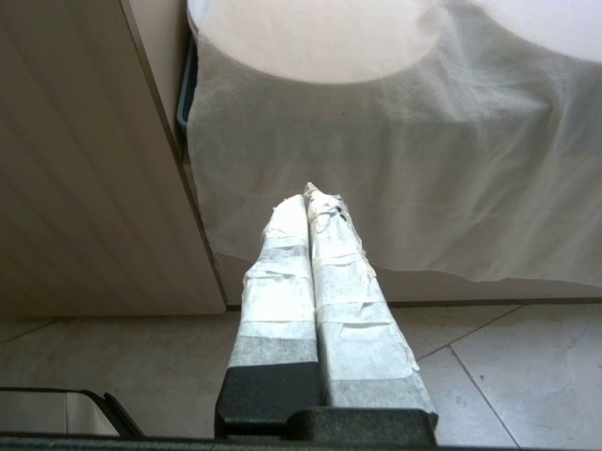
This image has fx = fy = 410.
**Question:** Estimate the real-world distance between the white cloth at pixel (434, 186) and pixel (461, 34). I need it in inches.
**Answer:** Roughly 5.6 inches.

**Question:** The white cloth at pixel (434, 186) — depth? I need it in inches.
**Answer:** Roughly 15.8 inches.

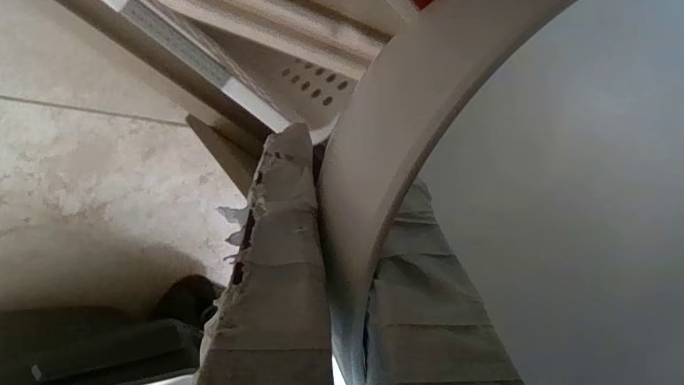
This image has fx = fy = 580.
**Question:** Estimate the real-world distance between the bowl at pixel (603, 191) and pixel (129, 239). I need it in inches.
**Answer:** Roughly 22.7 inches.

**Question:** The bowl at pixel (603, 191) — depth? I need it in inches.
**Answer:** Roughly 8.8 inches.

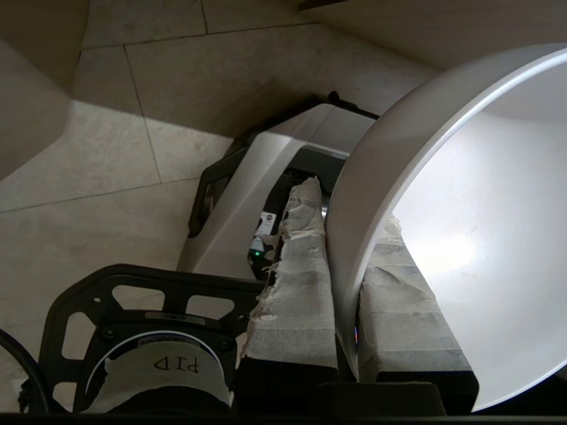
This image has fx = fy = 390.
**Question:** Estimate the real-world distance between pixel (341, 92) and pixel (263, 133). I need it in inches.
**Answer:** Roughly 13.4 inches.

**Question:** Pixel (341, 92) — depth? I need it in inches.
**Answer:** Roughly 38.9 inches.

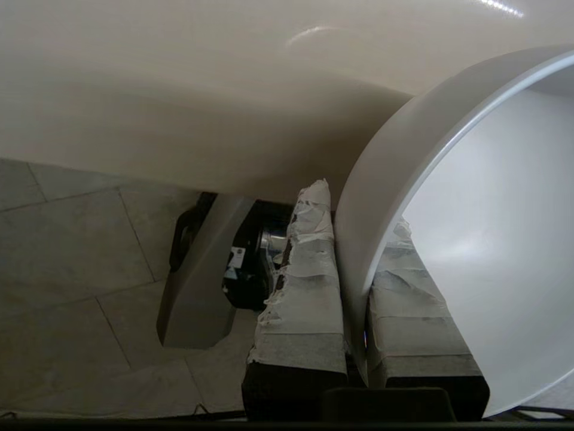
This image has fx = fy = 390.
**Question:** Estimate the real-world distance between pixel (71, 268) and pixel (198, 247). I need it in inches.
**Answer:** Roughly 18.5 inches.

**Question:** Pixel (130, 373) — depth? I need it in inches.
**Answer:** Roughly 54.2 inches.

